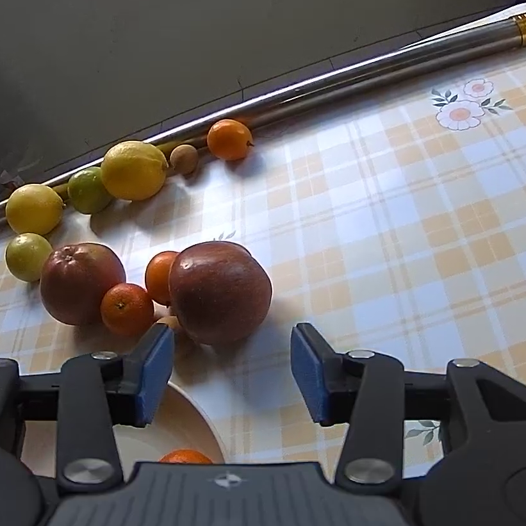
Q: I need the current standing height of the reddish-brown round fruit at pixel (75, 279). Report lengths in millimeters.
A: 56mm.
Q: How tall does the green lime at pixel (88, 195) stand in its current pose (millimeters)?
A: 37mm.
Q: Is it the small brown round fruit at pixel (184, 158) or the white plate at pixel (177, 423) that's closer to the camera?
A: The white plate.
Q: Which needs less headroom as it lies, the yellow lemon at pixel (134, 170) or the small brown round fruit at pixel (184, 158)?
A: The small brown round fruit.
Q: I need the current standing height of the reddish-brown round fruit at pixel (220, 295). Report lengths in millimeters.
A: 60mm.
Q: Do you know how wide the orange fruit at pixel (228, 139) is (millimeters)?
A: 40mm.
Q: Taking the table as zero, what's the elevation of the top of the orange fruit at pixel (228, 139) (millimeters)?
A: 29mm.
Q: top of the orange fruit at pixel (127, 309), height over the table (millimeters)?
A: 32mm.
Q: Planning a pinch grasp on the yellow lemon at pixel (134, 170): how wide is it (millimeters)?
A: 61mm.
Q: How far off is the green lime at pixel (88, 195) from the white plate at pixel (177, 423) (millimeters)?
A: 260mm.
